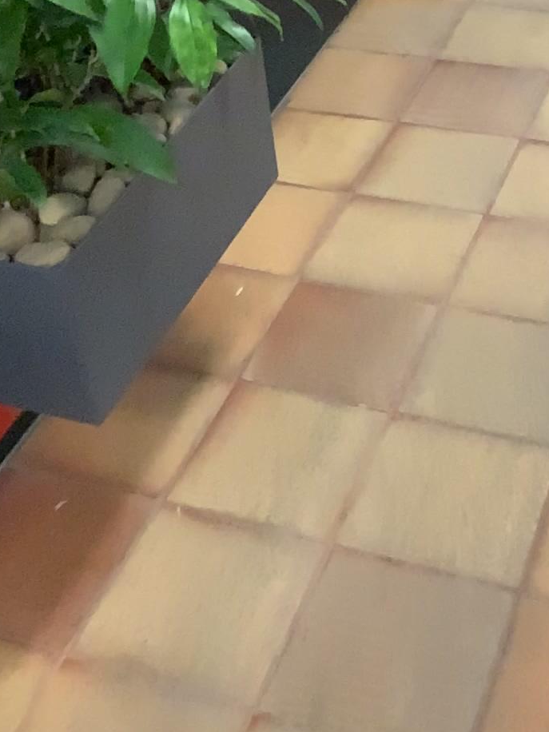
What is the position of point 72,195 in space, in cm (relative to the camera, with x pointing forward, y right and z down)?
(137, -22, -18)

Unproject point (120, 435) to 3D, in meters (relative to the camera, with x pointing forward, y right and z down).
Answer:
(1.86, -0.22, 0.10)

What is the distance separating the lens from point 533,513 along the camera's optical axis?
1.67 meters

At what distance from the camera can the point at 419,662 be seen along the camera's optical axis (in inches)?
60.2

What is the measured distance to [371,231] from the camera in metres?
2.15

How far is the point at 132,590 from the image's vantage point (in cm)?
166

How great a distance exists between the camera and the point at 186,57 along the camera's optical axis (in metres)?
1.02

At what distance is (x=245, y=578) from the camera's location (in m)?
1.65

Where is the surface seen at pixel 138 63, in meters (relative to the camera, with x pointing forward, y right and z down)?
(1.11, -0.12, -0.26)

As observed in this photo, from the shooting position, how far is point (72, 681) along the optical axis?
157 cm

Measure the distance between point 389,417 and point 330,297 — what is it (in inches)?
11.2

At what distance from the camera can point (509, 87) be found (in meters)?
2.45

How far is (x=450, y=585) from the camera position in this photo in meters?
1.61
